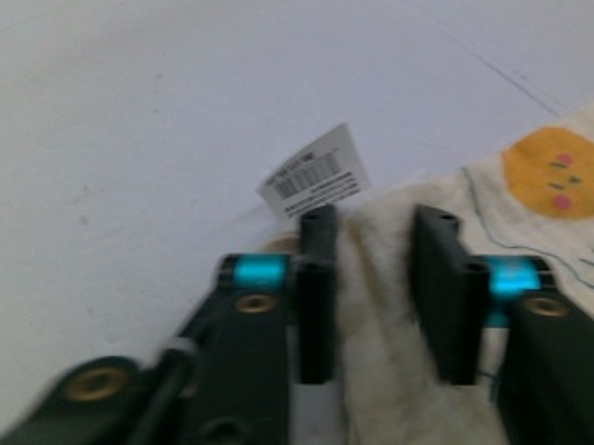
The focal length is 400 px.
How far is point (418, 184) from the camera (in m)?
0.108
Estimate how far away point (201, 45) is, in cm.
16.1
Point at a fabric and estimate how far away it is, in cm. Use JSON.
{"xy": [379, 279], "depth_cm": 9.5}
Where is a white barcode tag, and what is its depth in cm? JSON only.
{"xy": [314, 173], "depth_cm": 9.8}
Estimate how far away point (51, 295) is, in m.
0.111
